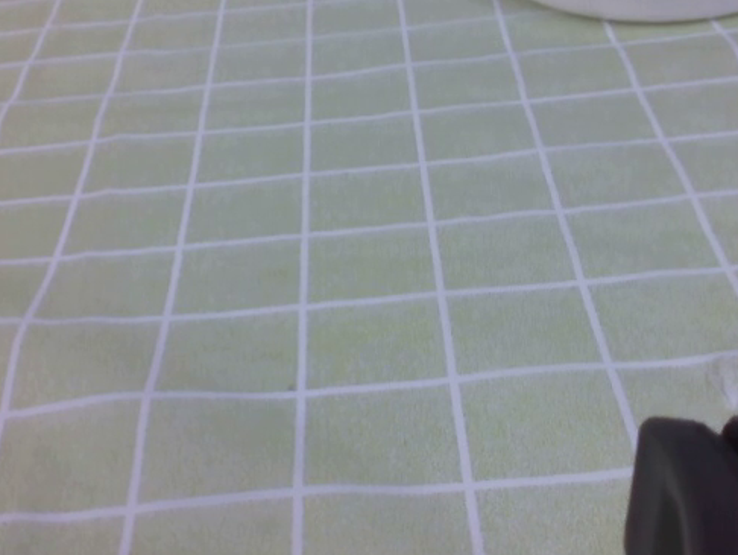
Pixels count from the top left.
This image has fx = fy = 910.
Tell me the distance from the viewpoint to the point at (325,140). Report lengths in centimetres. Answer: 39.5 cm
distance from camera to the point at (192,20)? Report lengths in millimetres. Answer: 497 mm
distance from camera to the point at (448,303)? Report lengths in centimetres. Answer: 31.1 cm
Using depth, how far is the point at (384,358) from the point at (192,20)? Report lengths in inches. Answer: 11.0 in
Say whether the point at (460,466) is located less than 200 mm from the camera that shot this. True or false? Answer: false
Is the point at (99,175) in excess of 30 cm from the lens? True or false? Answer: true
